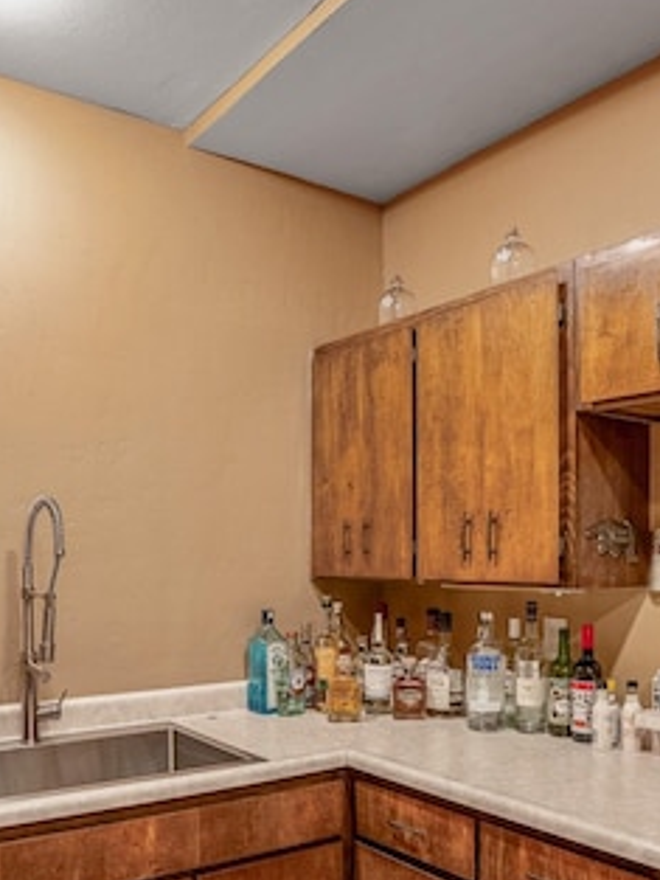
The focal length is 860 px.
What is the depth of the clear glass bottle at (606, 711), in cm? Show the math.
Edge pixels: (611, 680), (611, 750)
Physical span ≈ 17.5 cm
Apparent span = 750 - 680 = 70 px
Depth = focal length * physical span / apparent span = 860 * 17.5 / 70 = 215.0 cm
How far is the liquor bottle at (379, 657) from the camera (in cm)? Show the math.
Edge pixels: (378, 611), (378, 714)
Physical span ≈ 31.5 cm
Apparent span = 714 - 611 = 103 px
Depth = focal length * physical span / apparent span = 860 * 31.5 / 103 = 263.0 cm
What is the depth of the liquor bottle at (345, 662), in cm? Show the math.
Edge pixels: (340, 603), (340, 722)
Physical span ≈ 35.3 cm
Apparent span = 722 - 603 = 119 px
Depth = focal length * physical span / apparent span = 860 * 35.3 / 119 = 255.1 cm
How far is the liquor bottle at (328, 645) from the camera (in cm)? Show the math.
Edge pixels: (333, 598), (319, 706)
Physical span ≈ 34.8 cm
Apparent span = sqrt((333 - 319)^2 + (706 - 598)^2) = 109 px
Depth = focal length * physical span / apparent span = 860 * 34.8 / 109 = 274.6 cm
